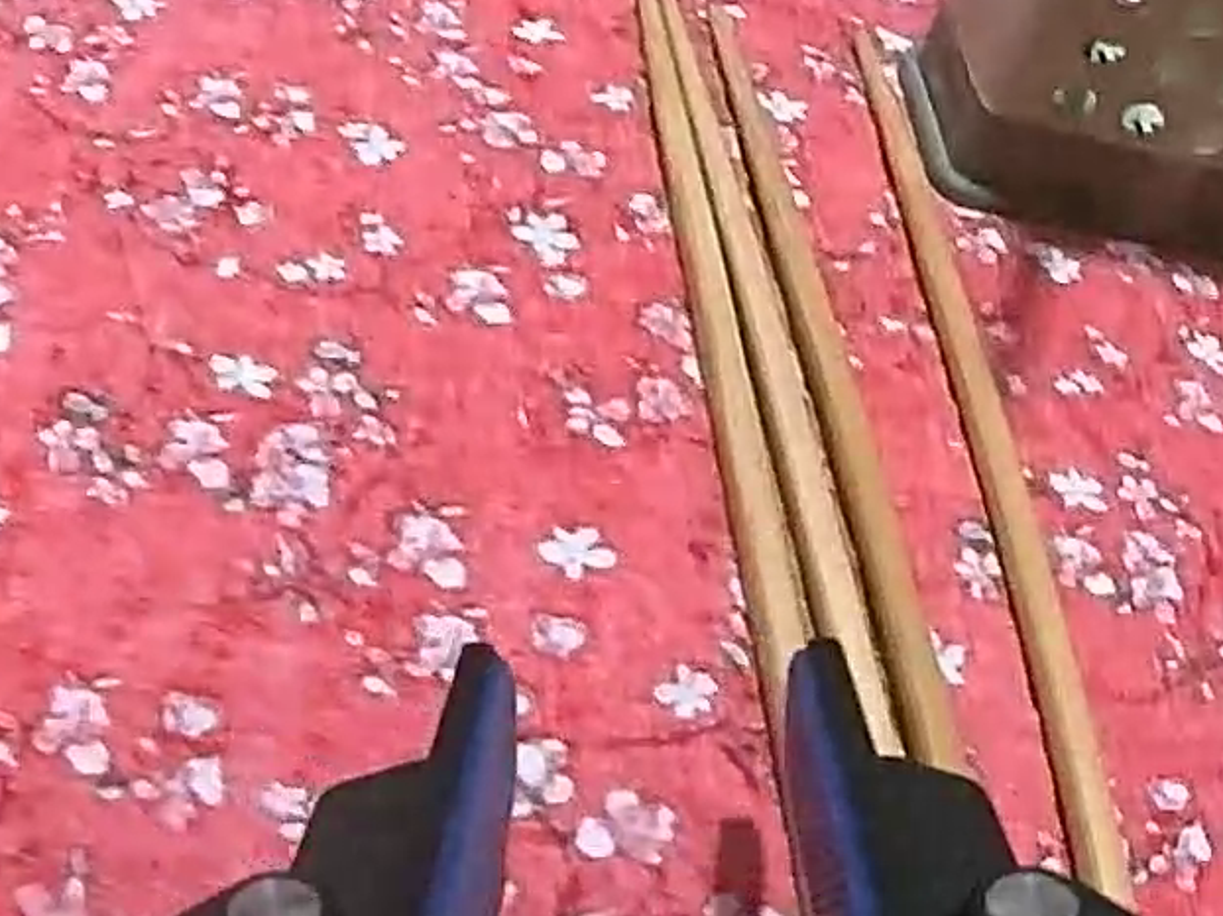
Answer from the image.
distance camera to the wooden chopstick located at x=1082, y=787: 164 mm
